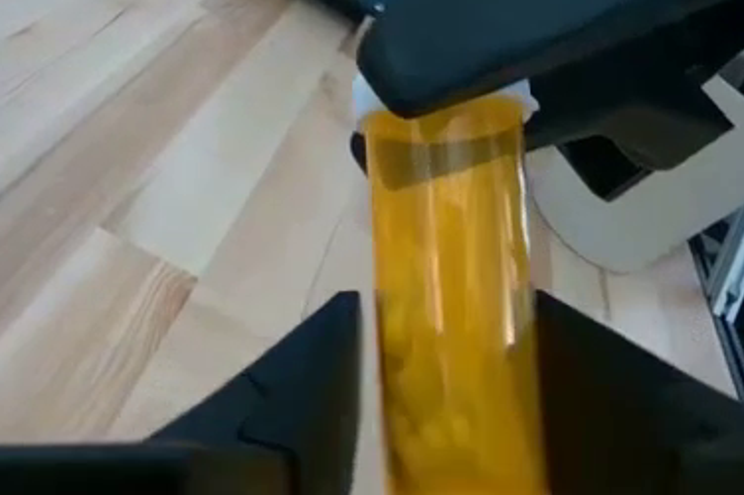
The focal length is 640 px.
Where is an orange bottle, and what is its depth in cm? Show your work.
Position in the image: (456, 321)
Opposite edges: (376, 320), (532, 310)
Apparent size = √((532 - 376)² + (320 - 310)²) = 156 px
Actual size ≈ 2.1 cm
Distance from the camera = focal length · actual size / apparent size = 640 · 2.1 / 156 = 8.6 cm
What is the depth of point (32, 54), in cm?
29.5
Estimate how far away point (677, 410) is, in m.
0.064
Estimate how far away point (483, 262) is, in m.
0.082
